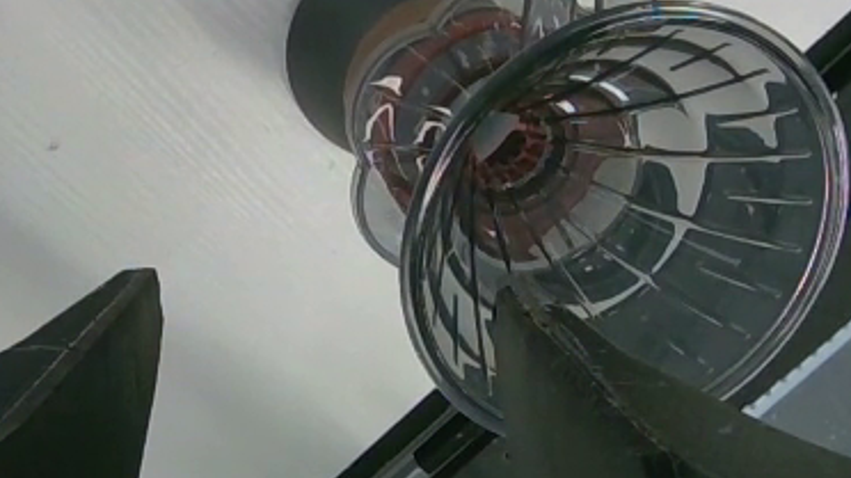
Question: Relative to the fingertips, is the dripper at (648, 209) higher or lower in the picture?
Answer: In the picture, the dripper at (648, 209) appears higher than the fingertips.

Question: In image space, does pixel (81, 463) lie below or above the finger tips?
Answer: In the shot, pixel (81, 463) is below the finger tips.

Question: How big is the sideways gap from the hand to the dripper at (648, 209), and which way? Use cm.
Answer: Something like 8.7 cm to the right.

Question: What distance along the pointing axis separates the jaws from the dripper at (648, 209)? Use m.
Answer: Looks like 0.068 m.

